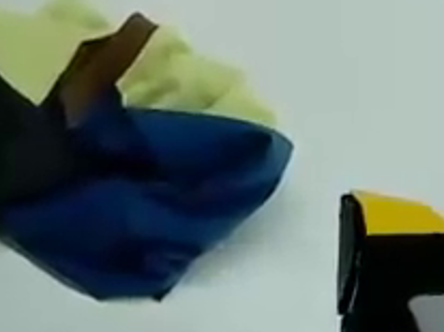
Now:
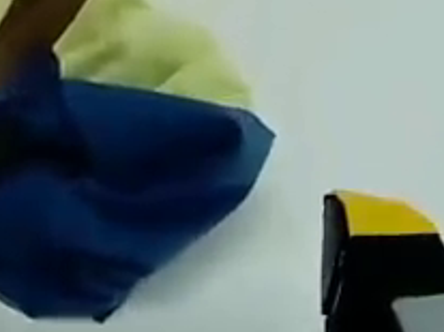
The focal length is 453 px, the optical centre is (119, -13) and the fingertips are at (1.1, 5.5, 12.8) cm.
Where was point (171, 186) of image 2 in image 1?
[216, 185]
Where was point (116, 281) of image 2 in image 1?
[173, 262]
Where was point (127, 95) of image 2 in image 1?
[179, 117]
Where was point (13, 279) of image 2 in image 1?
[85, 268]
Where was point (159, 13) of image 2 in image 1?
[201, 57]
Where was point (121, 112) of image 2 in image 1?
[176, 130]
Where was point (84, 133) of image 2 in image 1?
[151, 148]
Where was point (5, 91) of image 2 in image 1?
[80, 118]
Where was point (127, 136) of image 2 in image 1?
[182, 148]
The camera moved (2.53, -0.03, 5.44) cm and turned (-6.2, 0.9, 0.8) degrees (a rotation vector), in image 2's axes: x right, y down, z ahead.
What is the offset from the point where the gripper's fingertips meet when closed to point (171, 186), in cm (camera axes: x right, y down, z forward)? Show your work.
Same point in image 1: (216, 185)
Lens distortion: too large to triangulate
Estimated depth ≈ 14.0 cm
Right of the camera ≈ 1.7 cm
Down from the camera ≈ 6.7 cm
From the fingertips = (right, down, depth) − fingertips = (1.7, 6.7, 14.0) − (1.1, 5.5, 12.8) = (0.6, 1.2, 1.2) cm
Between the fingers? maybe
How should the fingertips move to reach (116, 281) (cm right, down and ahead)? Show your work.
Same point in image 1: (173, 262)
Lens distortion: significant, but it mostly cancels in the depth
Corrected for the turn = (173, 262) rotated by (6.2, -0.9, -0.8) degrees = (166, 198)
Parallax in y = 198 − 281 = -83 px
Pixels from centre = 198 − (-13) = 211 px
Depth = (focal length × move down − pixels from centre × move ahead) ÷ parallax = (453 × (-0.03) − 211 × 5.44) ÷ (-83) = (-13.59 − 1147.84) ÷ (-83) = -1161.43 ÷ (-83) = 14.0 cm
Right of the camera ≈ -0.1 cm
Down from the camera ≈ 10.8 cm
From the fingertips = (right, down, depth) − fingertips = (-0.1, 10.8, 14.0) − (1.1, 5.5, 12.8) = (-1.2, 5.3, 1.2) cm
Between the fingers? no
